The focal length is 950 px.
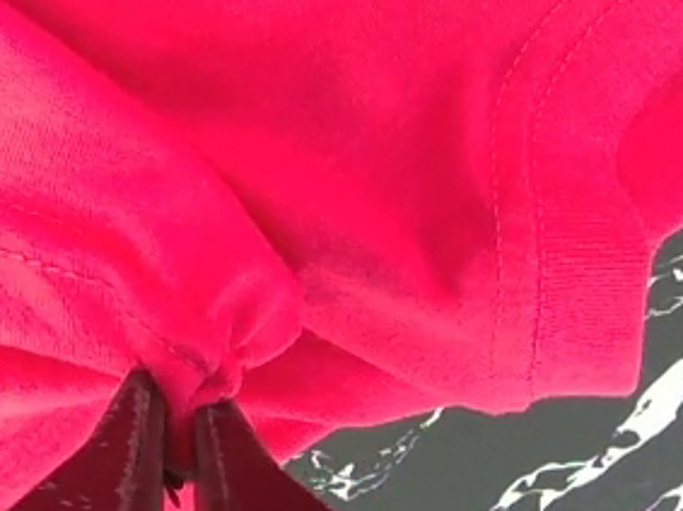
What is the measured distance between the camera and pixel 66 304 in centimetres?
13.6

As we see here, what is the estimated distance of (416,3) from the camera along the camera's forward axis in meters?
0.15

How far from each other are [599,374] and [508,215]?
34 millimetres

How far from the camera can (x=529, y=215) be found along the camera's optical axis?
0.518 ft

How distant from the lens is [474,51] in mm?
158

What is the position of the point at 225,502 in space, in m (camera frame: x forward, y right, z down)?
(0.093, -0.012, 0.025)

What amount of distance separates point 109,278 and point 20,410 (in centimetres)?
3.5

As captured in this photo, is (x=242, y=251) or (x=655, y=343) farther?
(x=655, y=343)

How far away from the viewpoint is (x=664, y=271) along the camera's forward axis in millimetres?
216

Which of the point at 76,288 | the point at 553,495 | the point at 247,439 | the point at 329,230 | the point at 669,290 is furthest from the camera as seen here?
the point at 553,495

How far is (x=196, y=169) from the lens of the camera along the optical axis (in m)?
0.14

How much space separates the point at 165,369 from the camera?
14.4 centimetres

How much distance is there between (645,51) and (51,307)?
0.342ft

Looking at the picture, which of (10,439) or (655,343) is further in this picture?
(655,343)

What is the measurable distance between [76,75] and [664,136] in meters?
0.10

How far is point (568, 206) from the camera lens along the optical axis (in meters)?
0.16

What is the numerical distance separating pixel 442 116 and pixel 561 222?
0.083ft

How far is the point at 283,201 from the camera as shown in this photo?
0.508ft

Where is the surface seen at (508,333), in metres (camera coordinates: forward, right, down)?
(0.161, 0.027, 0.013)

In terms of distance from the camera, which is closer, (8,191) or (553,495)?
(8,191)

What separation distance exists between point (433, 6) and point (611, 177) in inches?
1.63

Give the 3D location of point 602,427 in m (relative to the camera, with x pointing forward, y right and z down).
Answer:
(0.247, 0.064, 0.043)

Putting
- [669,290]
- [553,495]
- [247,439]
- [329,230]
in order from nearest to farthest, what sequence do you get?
[247,439]
[329,230]
[669,290]
[553,495]
